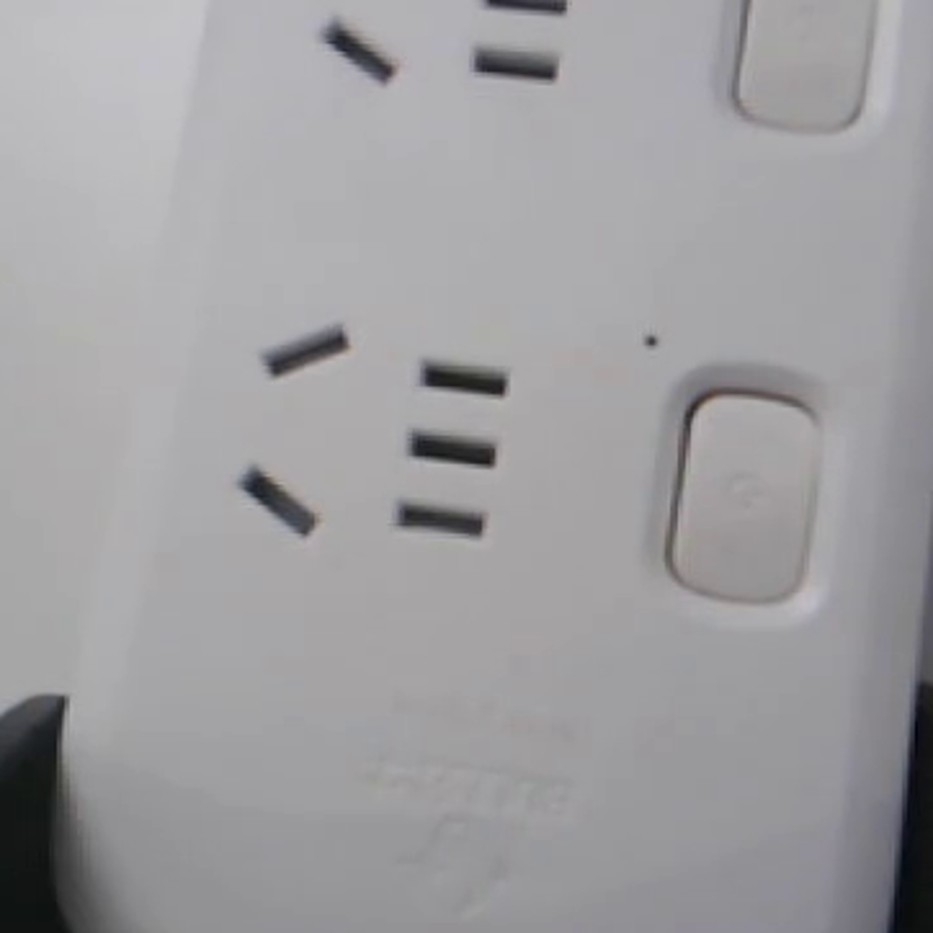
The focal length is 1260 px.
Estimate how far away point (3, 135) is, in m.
0.15
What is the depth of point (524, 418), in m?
0.11
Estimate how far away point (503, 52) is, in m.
0.11
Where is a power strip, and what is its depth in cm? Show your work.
Pixel: (521, 604)
Edges: (143, 449), (930, 534)
Span in the image = sqrt((930 - 143)^2 + (534 - 449)^2) = 792 px
Physical span ≈ 6.6 cm
Distance from the camera = focal length * physical span / span in the image = 1260 * 6.6 / 792 = 10.5 cm
